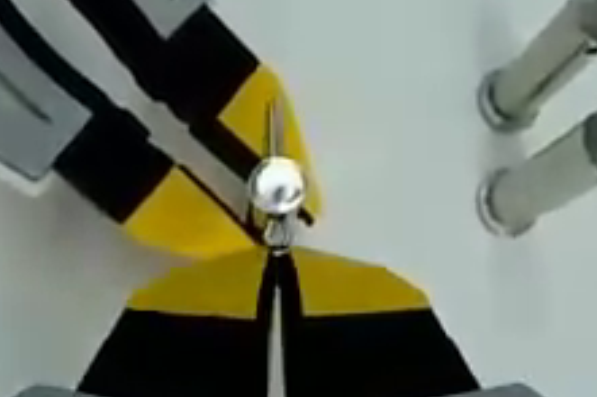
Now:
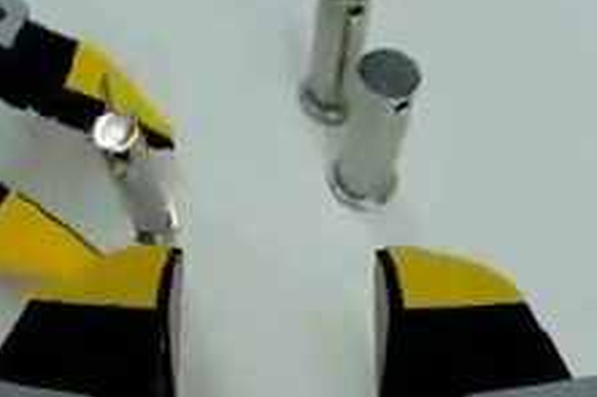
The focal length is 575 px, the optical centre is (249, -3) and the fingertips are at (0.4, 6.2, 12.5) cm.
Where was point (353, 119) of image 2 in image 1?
[532, 147]
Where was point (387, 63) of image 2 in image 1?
out of view
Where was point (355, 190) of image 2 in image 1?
[498, 212]
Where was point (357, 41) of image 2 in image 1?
[573, 73]
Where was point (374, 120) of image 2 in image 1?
[562, 166]
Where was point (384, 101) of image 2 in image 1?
[590, 165]
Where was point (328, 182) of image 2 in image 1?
[477, 191]
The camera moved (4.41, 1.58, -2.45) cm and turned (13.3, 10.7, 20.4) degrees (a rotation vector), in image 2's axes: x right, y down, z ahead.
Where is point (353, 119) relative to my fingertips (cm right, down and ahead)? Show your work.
Match in image 1: (532, 147)
Lens distortion: too large to triangulate
Estimated depth: about 17.2 cm
Right of the camera: about 3.2 cm
Down from the camera: about 3.8 cm
Offset = (right, down, depth) - fingertips = (3.2, 3.8, 17.2) - (0.4, 6.2, 12.5) = (2.8, -2.4, 4.7) cm
If I closed now, would that point be between the fingertips? no
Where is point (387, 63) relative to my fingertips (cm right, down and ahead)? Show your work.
Match in image 1: out of view, so can't triangulate
Estimated depth: about 16.4 cm
Right of the camera = (x - centre x) * depth / focal length = (387 - 249) * 16.4 / 575 = 3.9 cm
Down from the camera = (y - centre y) * depth / focal length = (63 - (-3)) * 16.4 / 575 = 1.9 cm
Offset = (right, down, depth) - fingertips = (3.9, 1.9, 16.4) - (0.4, 6.2, 12.5) = (3.5, -4.3, 3.9) cm
If I closed now, would that point be between the fingertips? no
